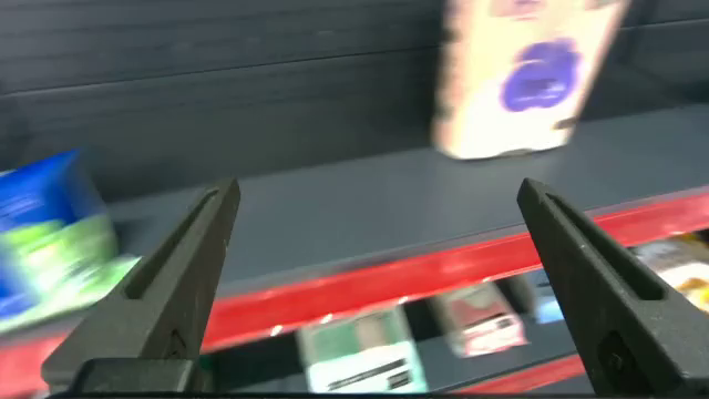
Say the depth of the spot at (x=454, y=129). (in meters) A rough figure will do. about 0.39 m
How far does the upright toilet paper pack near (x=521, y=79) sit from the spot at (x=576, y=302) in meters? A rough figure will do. about 0.32 m
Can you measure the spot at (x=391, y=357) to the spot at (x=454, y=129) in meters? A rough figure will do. about 0.41 m
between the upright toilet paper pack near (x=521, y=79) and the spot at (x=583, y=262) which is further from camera the upright toilet paper pack near (x=521, y=79)
